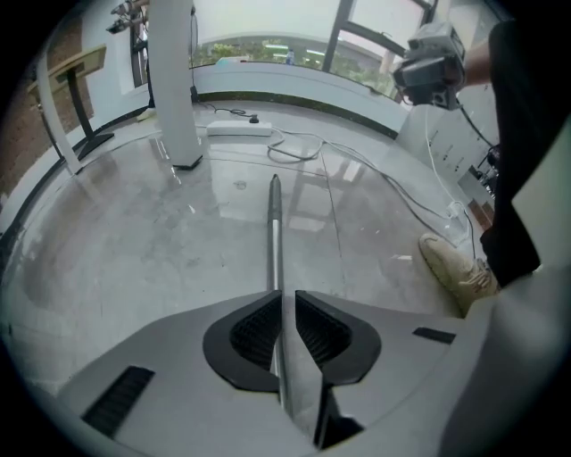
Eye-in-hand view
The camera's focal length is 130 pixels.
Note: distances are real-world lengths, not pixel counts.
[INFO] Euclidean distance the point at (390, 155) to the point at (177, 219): 922 mm.
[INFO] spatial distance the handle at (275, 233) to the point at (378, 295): 178 mm.
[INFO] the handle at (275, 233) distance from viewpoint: 181 mm.
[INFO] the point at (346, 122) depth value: 891 mm.
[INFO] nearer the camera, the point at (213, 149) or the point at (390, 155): The point at (213, 149).
